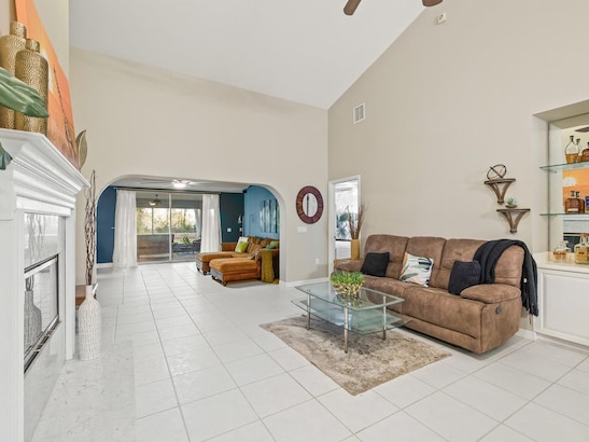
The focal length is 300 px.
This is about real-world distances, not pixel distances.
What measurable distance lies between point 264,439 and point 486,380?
181 centimetres

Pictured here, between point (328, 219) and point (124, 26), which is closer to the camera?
point (124, 26)

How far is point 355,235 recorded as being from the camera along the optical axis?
5.40 metres

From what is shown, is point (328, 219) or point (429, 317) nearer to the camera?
point (429, 317)

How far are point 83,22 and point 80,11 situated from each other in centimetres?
17

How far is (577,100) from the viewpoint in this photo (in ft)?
9.34

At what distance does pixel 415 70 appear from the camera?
4.45 m

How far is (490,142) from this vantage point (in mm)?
3555

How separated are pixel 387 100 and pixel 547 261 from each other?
3243 mm

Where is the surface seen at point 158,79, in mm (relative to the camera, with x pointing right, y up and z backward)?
(-2074, 2178, -4739)

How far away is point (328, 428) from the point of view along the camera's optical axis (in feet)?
5.98

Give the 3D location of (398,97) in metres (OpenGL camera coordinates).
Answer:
(1.67, 1.95, -4.71)

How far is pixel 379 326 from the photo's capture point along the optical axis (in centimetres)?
286

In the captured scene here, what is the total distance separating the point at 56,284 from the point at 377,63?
5326mm

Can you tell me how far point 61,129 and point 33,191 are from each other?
3.60 feet

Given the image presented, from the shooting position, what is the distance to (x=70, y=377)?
248cm

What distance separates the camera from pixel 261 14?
398 centimetres

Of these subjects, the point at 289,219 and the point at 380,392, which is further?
the point at 289,219

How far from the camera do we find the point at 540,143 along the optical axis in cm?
326

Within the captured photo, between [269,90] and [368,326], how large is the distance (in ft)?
14.6

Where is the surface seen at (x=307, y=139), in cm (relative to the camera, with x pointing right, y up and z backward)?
(28, 165, -613)

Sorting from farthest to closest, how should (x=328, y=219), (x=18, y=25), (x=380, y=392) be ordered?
(x=328, y=219), (x=380, y=392), (x=18, y=25)

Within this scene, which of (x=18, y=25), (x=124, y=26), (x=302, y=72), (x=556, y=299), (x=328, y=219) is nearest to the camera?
(x=18, y=25)
